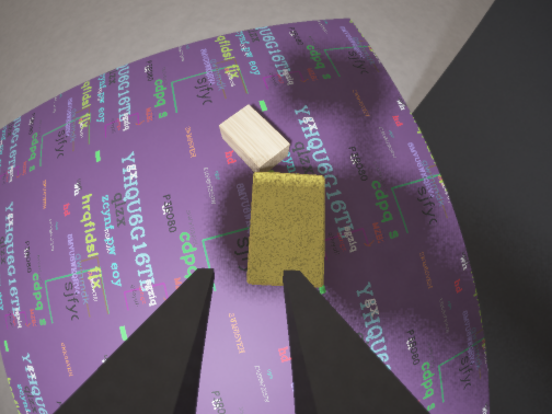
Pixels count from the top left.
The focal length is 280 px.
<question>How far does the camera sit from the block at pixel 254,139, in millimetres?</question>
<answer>Looks like 249 mm.</answer>
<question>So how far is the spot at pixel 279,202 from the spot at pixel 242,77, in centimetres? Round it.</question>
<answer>~17 cm</answer>
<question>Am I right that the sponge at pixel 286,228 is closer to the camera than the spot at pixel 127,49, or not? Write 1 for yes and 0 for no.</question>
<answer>1</answer>
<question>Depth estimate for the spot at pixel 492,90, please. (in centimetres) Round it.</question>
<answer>About 42 cm.</answer>
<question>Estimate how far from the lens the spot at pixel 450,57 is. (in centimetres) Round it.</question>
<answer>Close to 136 cm.</answer>
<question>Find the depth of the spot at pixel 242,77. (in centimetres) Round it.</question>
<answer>Approximately 30 cm.</answer>
